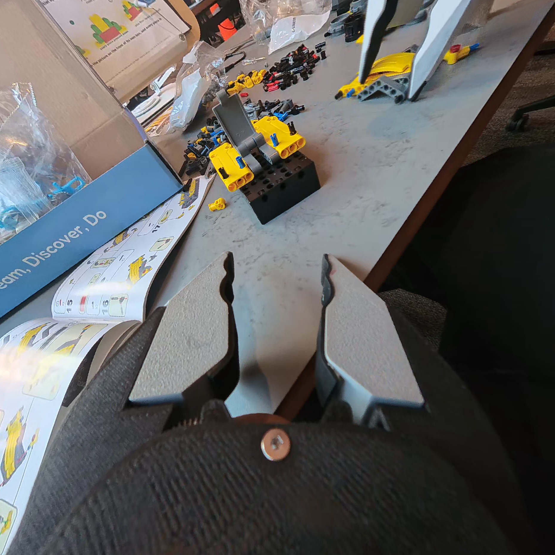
- Measure how far the small yellow connector @ 217,204 and the open white instruction booklet @ 95,288 are from each other.
- That's roughly 13.3 cm.
- How much larger is the depth of the open white instruction booklet @ 95,288 than that of the black perforated brick block @ 284,189?
- It's 3.4 cm deeper.
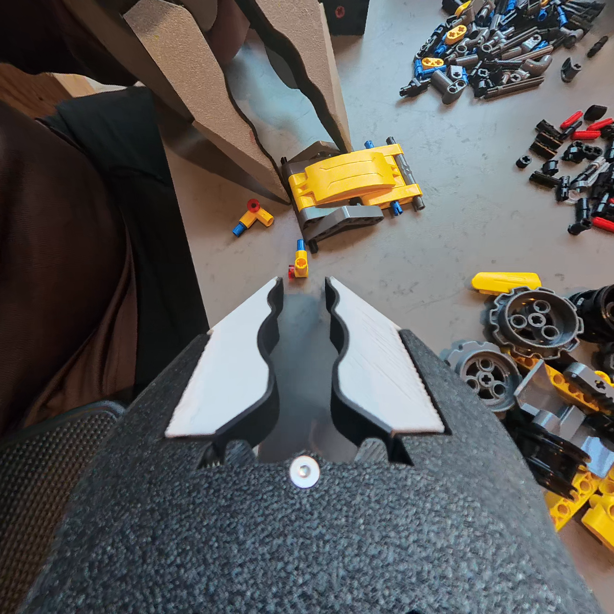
- Measure how far the point at 86,292 and the point at 328,51 are from each other.
- That's roughly 24.8 cm.
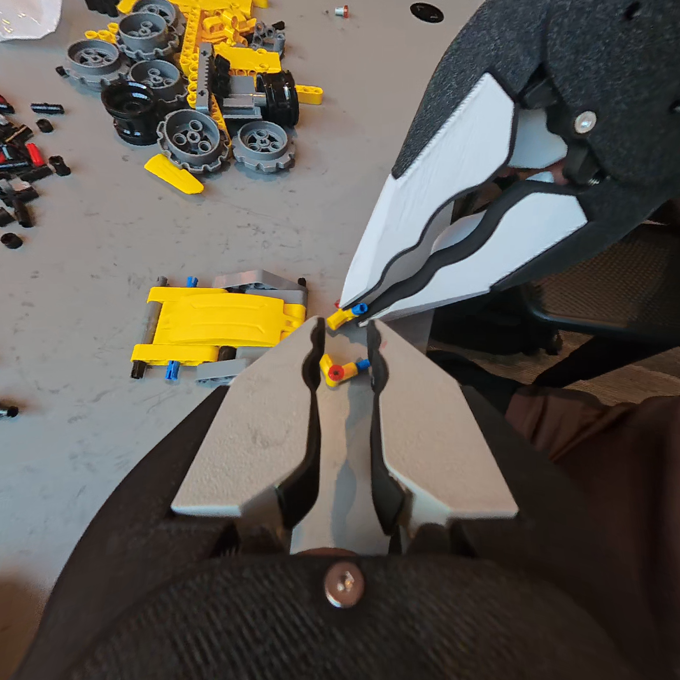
- Measure how far the grey table @ 81,449 and the point at 65,190 are from each other.
- That's roughly 15.1 cm.
